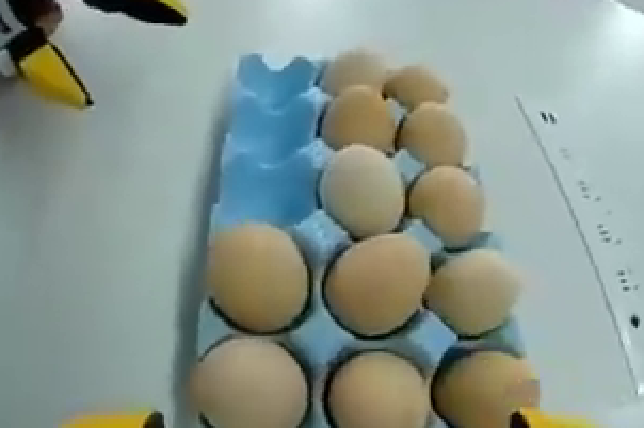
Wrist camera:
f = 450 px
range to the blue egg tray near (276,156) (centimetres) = 24.1
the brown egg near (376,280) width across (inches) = 1.8
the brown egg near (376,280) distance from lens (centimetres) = 18.5
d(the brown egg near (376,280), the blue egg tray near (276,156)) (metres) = 0.095
